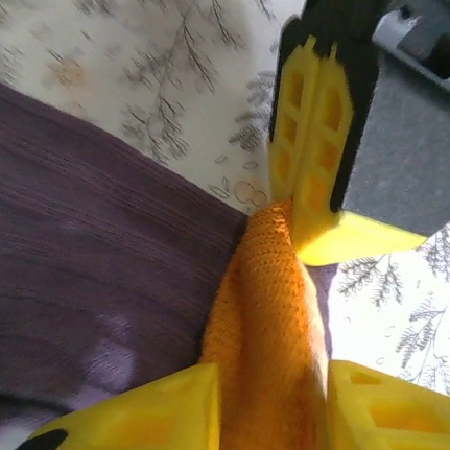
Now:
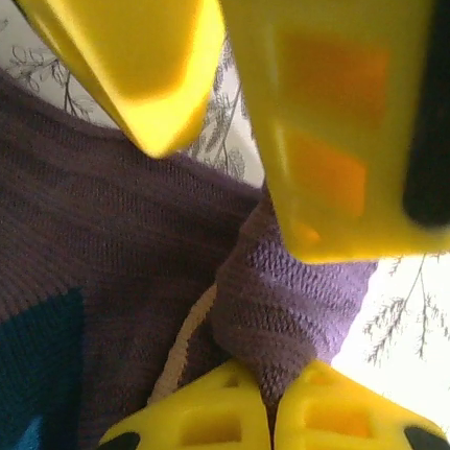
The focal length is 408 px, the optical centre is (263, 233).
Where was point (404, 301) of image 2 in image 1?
[375, 262]
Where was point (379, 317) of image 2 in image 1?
[355, 267]
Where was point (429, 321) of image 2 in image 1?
[388, 283]
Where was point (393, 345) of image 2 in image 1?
[360, 288]
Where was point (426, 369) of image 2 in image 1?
[378, 315]
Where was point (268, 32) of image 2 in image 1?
moved
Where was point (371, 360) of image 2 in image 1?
[342, 293]
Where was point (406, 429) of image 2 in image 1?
on the gripper
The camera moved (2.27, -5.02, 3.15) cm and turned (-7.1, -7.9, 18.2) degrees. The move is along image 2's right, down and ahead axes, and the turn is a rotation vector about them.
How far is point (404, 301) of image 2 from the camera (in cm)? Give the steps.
Same point in image 1: (375, 262)
Lens distortion: small
Without the rotation = (375, 262) rotated by (7.1, 7.9, -18.2) degrees = (434, 165)
Parallax in y = 165 − 301 = -136 px
Pixels from centre = 165 − 233 = -68 px
Depth = (focal length × move down − pixels from centre × move ahead) ÷ parallax = (408 × (-5.02) − (-68) × 3.15) ÷ (-136) = (-2048.16 − (-214.2)) ÷ (-136) = -1833.96 ÷ (-136) = 13.5 cm
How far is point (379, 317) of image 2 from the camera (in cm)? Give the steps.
Same point in image 1: (355, 267)
Lens distortion: small
Without the rotation = (355, 267) rotated by (7.1, 7.9, -18.2) degrees = (414, 177)
Parallax in y = 177 − 317 = -140 px
Pixels from centre = 177 − 233 = -56 px
Depth = (focal length × move down − pixels from centre × move ahead) ÷ parallax = (408 × (-5.02) − (-56) × 3.15) ÷ (-140) = (-2048.16 − (-176.4)) ÷ (-140) = -1871.76 ÷ (-140) = 13.4 cm
